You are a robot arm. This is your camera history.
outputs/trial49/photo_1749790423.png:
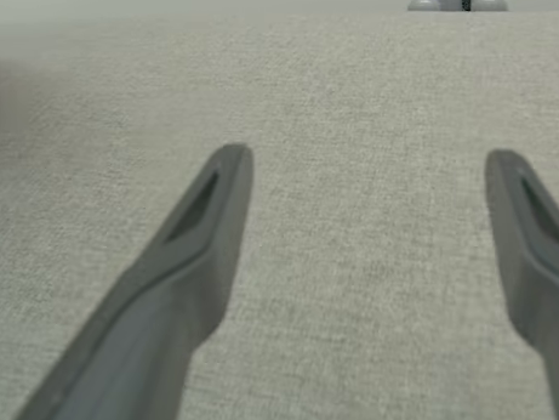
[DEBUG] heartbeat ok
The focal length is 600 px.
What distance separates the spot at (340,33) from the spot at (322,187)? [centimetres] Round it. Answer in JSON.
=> {"estimate_cm": 15}
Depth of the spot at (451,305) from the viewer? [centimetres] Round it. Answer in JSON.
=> {"estimate_cm": 18}
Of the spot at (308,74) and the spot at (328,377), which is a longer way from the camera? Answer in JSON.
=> {"estimate": "spot at (308,74)"}
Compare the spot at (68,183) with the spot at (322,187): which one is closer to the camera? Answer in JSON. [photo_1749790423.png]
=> {"estimate": "spot at (322,187)"}
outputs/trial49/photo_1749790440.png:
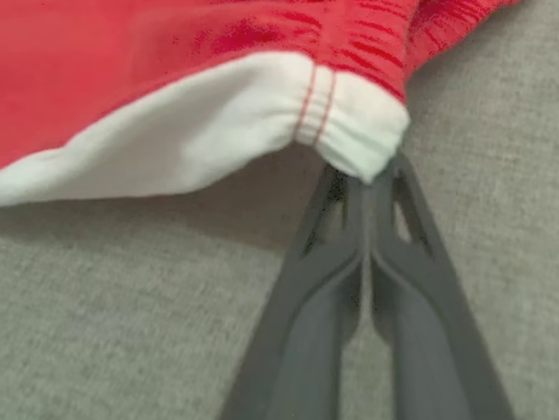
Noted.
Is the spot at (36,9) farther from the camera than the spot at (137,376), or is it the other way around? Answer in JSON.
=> {"estimate": "spot at (36,9)"}
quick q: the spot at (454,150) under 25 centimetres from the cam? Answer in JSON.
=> {"estimate": true}
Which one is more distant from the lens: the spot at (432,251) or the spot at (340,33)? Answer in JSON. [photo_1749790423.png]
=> {"estimate": "spot at (340,33)"}
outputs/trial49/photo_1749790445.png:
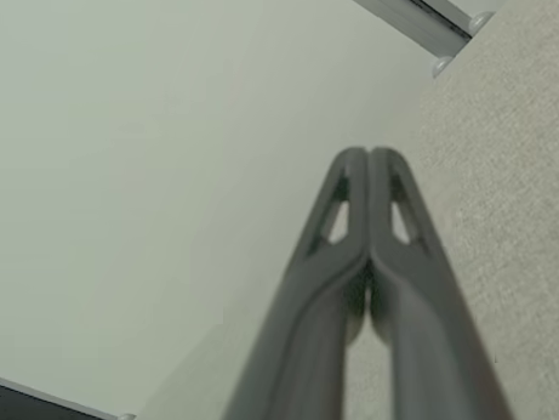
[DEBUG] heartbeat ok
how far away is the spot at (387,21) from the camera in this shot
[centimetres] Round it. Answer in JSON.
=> {"estimate_cm": 66}
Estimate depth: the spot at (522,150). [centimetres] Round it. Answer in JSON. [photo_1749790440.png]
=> {"estimate_cm": 14}
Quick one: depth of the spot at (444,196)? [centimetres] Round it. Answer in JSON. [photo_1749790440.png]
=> {"estimate_cm": 13}
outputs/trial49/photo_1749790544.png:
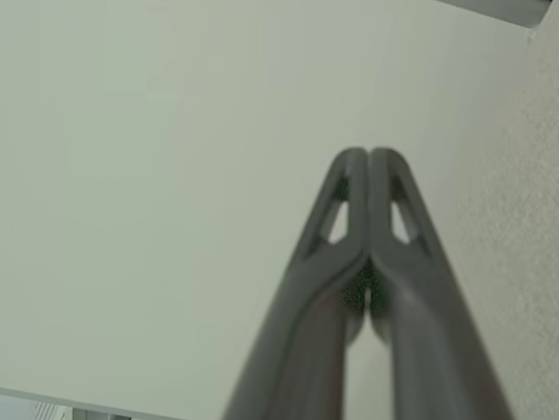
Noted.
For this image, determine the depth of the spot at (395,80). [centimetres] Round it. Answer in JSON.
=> {"estimate_cm": 71}
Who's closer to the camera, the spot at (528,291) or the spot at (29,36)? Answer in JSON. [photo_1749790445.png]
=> {"estimate": "spot at (528,291)"}
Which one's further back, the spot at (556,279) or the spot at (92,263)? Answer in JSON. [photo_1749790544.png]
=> {"estimate": "spot at (92,263)"}
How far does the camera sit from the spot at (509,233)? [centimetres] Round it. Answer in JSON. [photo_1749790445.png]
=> {"estimate_cm": 25}
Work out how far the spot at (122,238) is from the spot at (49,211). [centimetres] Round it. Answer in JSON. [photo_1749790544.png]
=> {"estimate_cm": 11}
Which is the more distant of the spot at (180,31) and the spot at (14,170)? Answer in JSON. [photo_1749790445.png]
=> {"estimate": "spot at (14,170)"}
